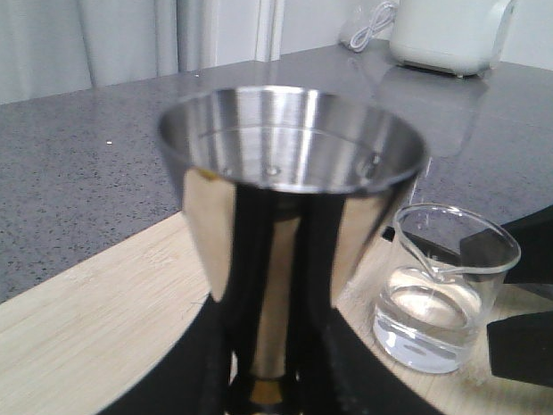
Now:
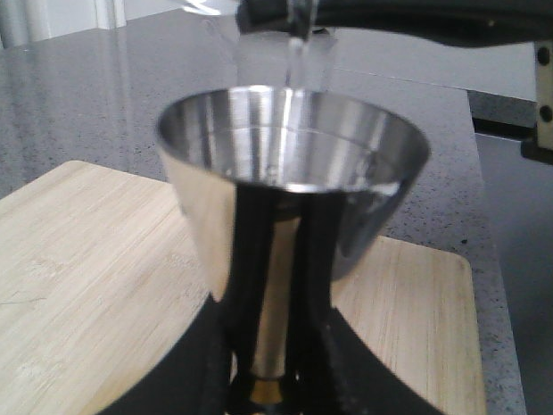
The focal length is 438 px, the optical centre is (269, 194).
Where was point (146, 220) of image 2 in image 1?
hidden
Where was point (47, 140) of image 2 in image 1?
hidden
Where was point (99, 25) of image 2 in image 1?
[257, 58]
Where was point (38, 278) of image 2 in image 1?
hidden
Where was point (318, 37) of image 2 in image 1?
[468, 82]
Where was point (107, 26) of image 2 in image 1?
[263, 59]
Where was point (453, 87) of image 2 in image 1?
out of view
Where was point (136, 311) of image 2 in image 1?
hidden
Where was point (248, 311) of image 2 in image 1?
on the gripper
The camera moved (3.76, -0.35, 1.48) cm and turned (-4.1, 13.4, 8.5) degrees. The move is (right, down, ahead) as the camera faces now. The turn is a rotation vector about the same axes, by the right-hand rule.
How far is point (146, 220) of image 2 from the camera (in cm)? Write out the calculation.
In image 1: hidden, so can't triangulate
Depth by eye ≈ 26.8 cm
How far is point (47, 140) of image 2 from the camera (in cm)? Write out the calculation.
In image 1: hidden, so can't triangulate
Depth by eye ≈ 39.0 cm
